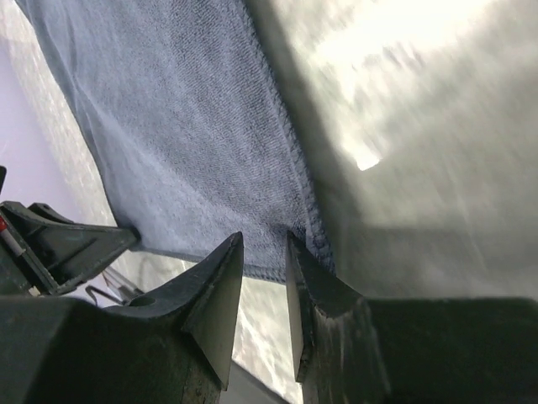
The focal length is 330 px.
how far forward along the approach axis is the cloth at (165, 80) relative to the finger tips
3 in.
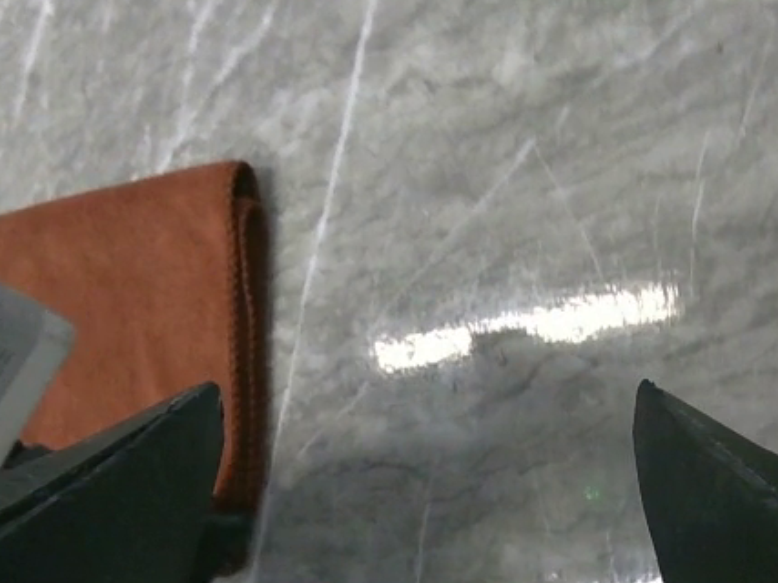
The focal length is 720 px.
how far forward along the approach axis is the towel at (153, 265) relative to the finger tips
5 in.
